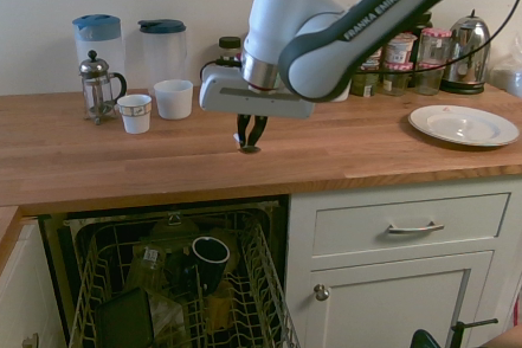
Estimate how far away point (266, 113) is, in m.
0.852
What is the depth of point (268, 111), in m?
0.850
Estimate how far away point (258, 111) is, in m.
0.849
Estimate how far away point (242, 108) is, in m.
0.840
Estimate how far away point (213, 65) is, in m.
0.798
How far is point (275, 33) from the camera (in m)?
0.719
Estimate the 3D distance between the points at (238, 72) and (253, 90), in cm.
4.2
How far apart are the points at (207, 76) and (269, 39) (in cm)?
13.4
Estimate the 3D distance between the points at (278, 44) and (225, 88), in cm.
12.9
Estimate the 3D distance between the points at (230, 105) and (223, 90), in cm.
3.4
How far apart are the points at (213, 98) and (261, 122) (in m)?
0.107
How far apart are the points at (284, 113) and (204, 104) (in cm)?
14.6
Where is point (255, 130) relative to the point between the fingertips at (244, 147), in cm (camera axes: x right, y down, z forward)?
1.9, -3.1, -4.1
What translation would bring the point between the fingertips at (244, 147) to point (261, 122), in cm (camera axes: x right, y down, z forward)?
2.9, -4.6, -5.3
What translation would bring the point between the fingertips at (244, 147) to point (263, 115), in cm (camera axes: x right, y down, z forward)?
3.3, -5.9, -6.4
